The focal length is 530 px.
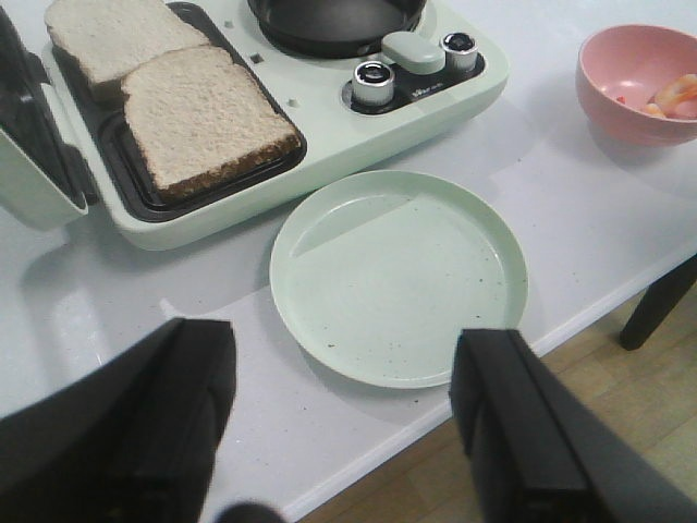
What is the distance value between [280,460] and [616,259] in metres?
0.290

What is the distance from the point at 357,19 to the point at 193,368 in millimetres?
472

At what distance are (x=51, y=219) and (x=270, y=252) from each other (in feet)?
0.516

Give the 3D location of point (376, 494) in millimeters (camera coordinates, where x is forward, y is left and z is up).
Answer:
(1005, -50, -479)

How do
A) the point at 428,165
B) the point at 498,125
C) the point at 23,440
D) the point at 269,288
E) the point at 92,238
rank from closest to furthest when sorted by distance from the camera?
1. the point at 23,440
2. the point at 269,288
3. the point at 92,238
4. the point at 428,165
5. the point at 498,125

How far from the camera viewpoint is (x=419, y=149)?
485mm

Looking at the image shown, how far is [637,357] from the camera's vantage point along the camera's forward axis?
1.196 meters

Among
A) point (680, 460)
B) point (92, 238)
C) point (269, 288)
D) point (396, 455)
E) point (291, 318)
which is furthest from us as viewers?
point (680, 460)

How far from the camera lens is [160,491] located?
73mm

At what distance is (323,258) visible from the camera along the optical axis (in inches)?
16.11

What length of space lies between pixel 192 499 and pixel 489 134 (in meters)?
0.464

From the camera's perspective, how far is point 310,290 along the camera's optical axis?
1.290 ft

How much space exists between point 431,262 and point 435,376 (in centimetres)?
9.2

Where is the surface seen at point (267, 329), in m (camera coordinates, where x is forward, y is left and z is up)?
(0.381, 0.058, -0.066)

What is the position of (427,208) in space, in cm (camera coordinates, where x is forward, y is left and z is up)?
(44.0, -6.4, 2.4)

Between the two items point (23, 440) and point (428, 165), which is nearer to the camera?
point (23, 440)

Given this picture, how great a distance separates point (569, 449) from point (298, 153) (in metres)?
0.341

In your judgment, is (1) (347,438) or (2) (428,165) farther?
(2) (428,165)

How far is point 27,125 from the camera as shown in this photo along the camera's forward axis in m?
0.314

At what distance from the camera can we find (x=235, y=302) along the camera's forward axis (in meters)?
0.393

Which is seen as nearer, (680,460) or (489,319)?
(489,319)

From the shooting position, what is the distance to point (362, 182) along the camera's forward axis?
1.435ft

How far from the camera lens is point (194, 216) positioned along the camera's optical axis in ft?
1.193
